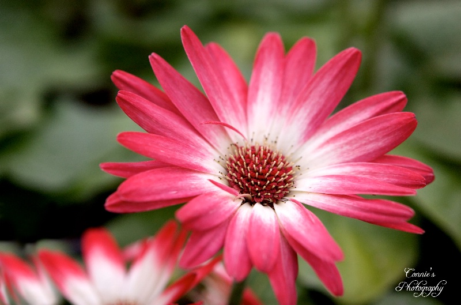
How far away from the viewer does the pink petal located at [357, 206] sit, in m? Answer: About 0.155 metres.
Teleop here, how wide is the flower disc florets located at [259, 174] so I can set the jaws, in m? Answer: Roughly 0.017 metres.
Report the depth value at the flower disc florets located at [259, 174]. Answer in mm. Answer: 187 millimetres, roughly.
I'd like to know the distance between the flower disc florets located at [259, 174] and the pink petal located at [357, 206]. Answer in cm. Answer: roughly 3.9 centimetres
